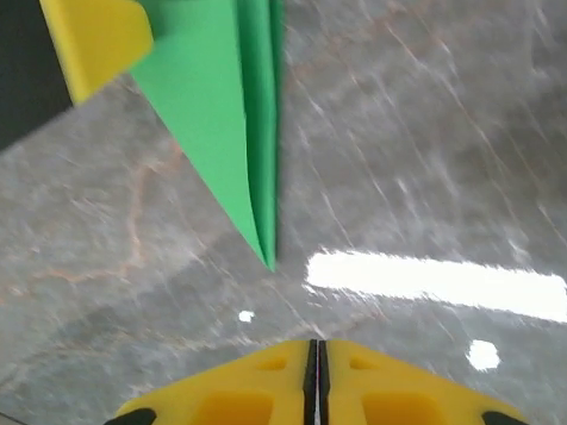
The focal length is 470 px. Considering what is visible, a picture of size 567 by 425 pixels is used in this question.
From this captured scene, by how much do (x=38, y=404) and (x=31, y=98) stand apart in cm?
24.9

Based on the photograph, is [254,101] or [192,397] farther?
[254,101]

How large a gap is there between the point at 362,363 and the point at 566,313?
0.257 feet

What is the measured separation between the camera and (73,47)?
0.413 ft

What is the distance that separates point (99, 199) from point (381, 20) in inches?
6.01

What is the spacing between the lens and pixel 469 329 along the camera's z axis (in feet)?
0.460

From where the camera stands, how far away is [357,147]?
14.4 cm

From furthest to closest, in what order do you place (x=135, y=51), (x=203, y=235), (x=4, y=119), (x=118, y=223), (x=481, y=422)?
(x=118, y=223), (x=203, y=235), (x=135, y=51), (x=4, y=119), (x=481, y=422)

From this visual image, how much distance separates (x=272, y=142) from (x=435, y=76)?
57mm

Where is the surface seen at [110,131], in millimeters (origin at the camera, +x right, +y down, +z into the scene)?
(-75, -35, 205)

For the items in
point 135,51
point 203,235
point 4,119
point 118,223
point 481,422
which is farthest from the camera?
point 118,223

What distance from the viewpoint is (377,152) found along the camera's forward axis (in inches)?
5.56

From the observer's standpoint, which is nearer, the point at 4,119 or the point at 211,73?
the point at 4,119

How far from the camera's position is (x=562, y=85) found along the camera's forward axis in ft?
0.360

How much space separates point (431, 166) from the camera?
133 millimetres

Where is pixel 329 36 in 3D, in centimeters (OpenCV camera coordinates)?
(1.4, -5.4, 13.9)

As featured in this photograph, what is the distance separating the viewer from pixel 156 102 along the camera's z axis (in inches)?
7.16

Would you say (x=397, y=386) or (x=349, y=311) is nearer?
(x=397, y=386)

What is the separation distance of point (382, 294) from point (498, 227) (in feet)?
0.145

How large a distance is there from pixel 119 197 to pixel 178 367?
8.2cm

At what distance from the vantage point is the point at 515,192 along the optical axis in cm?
12.3

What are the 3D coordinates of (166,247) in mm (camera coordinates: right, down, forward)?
(-50, 14, 204)

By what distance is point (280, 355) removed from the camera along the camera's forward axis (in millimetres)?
82
